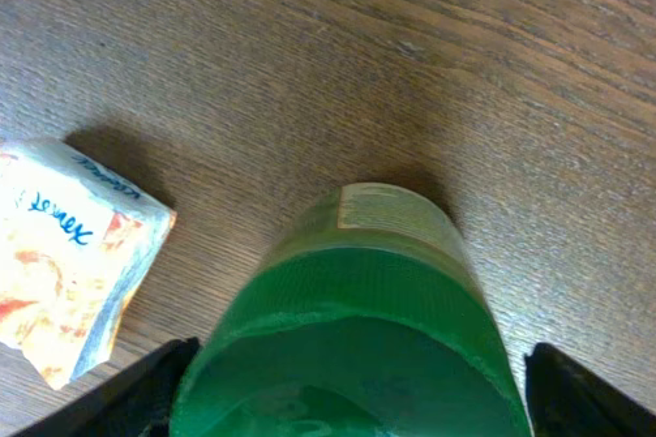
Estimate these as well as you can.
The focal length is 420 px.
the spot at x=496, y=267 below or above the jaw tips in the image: above
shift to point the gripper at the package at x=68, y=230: 9.0 cm left, 1.1 cm up
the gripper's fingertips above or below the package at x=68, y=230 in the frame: below
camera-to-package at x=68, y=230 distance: 13.2 cm
